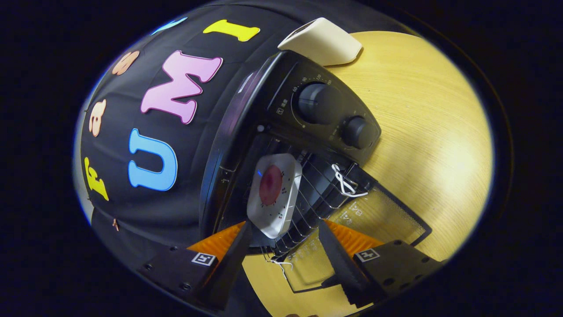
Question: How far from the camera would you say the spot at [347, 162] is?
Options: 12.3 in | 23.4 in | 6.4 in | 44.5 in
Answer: 6.4 in

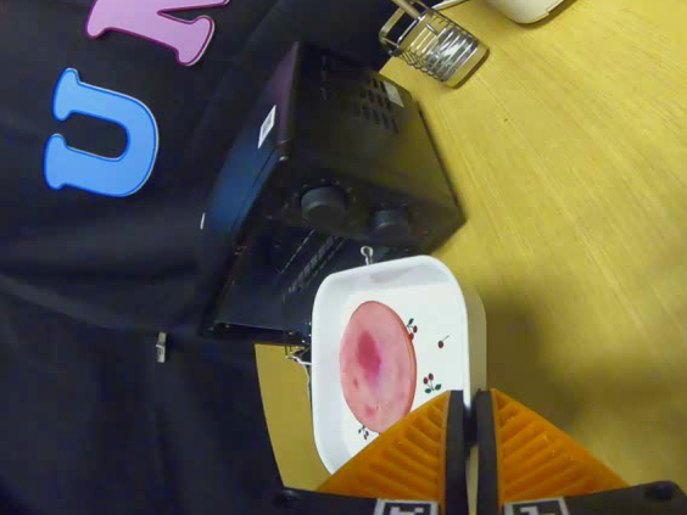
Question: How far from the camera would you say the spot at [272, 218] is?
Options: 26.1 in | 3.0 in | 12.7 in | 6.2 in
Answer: 12.7 in

